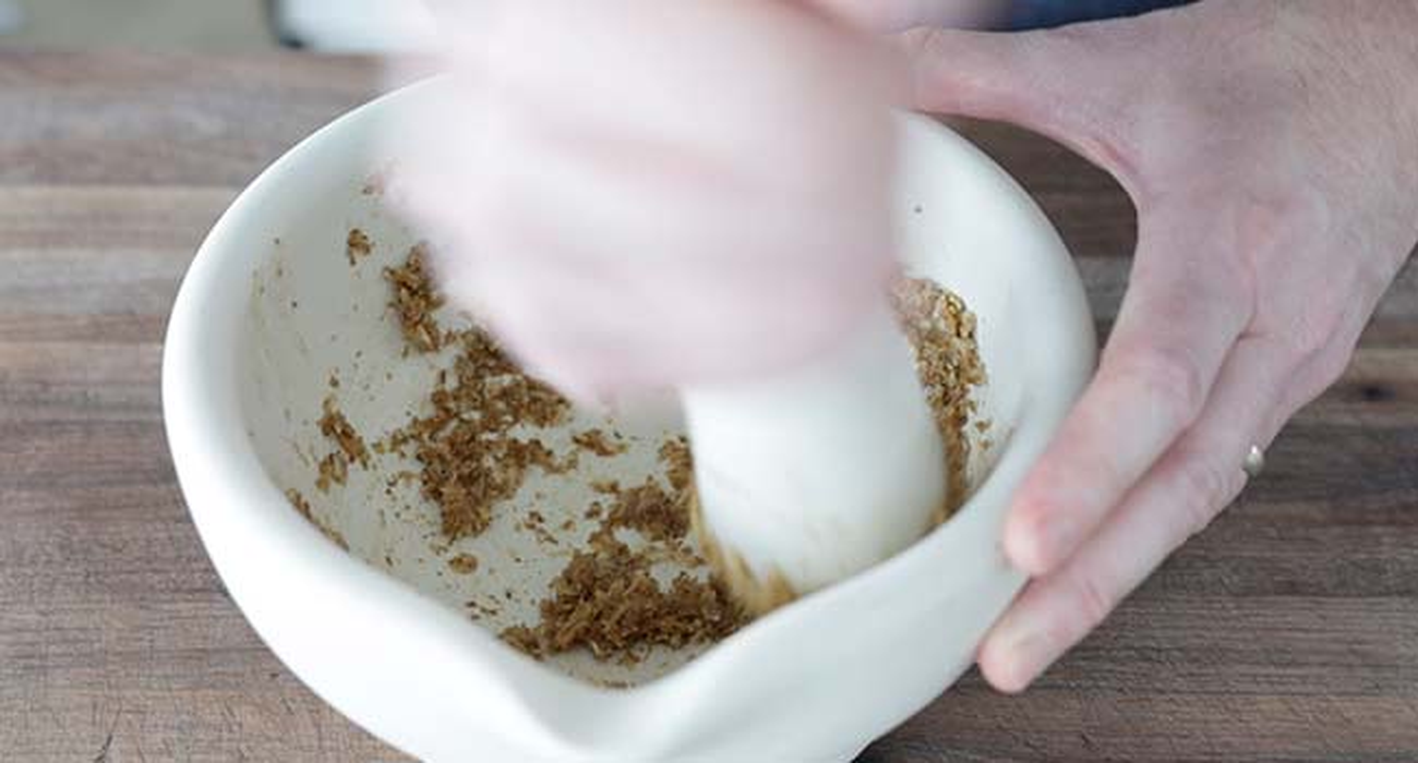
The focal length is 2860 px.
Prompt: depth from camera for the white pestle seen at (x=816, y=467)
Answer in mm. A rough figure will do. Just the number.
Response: 603

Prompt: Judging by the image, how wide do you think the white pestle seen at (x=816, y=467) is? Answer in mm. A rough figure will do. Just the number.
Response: 60

